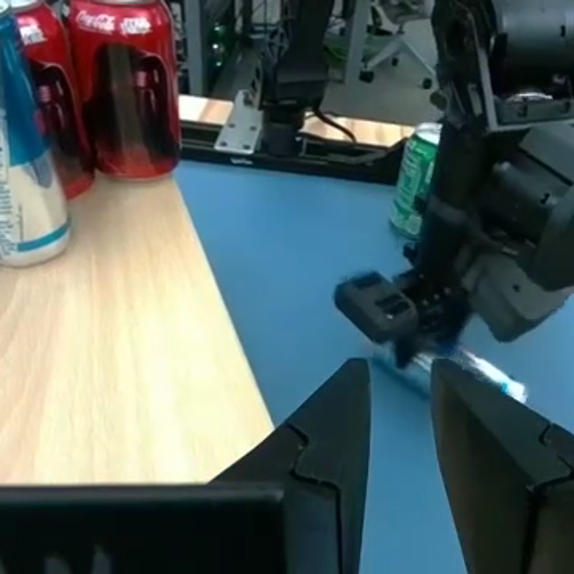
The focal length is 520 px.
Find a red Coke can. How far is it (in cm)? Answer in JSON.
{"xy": [121, 31], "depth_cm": 29.5}
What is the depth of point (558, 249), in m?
0.289
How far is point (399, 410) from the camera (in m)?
0.481
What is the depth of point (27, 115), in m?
0.249
